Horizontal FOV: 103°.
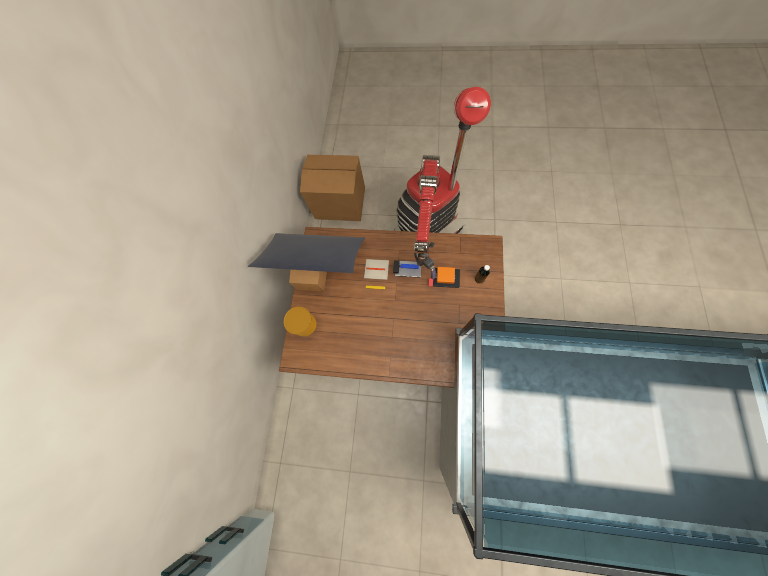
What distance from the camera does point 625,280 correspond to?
2836 mm

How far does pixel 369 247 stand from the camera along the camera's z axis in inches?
90.46

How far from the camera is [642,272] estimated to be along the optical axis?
2848 mm

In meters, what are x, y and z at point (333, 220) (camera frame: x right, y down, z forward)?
(-0.536, -0.717, 3.251)

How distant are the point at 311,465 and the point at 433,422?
108.0 cm

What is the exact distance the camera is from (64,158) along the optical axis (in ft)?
3.310

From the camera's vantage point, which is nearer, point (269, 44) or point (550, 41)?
point (269, 44)

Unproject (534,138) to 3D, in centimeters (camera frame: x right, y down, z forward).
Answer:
(166.5, -165.4, 338.6)

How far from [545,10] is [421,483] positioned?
16.534 ft

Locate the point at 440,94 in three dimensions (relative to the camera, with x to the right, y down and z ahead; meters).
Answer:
(0.678, -2.322, 3.673)

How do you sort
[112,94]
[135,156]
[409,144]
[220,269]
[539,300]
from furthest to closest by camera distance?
[409,144]
[539,300]
[220,269]
[135,156]
[112,94]

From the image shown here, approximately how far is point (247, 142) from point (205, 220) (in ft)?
2.319

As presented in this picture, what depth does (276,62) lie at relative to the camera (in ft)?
7.826

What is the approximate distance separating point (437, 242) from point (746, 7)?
448.9 cm

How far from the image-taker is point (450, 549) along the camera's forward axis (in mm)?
2312

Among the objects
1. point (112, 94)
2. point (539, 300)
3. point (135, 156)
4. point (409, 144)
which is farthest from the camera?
point (409, 144)

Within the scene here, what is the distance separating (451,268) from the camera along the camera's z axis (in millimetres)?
2133

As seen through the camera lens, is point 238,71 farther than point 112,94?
Yes

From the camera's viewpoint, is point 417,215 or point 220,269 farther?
point 417,215

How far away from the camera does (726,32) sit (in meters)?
3.500

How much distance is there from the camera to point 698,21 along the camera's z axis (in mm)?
3425

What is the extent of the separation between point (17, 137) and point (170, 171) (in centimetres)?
56.6

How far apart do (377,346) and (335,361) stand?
29.9 centimetres
